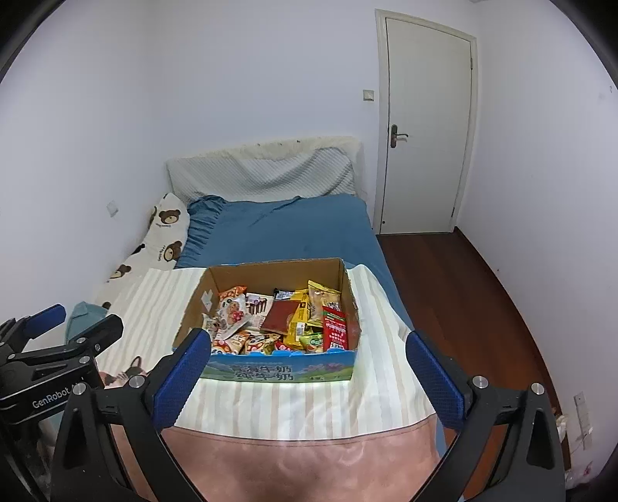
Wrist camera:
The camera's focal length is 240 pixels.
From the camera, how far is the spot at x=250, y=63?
about 116.0 cm
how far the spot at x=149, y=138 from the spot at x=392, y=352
about 183.6 cm
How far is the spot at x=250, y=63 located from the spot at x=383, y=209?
about 153.6 cm
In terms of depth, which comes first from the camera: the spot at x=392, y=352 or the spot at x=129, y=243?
the spot at x=392, y=352
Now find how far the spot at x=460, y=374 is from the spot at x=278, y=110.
about 170.8 cm
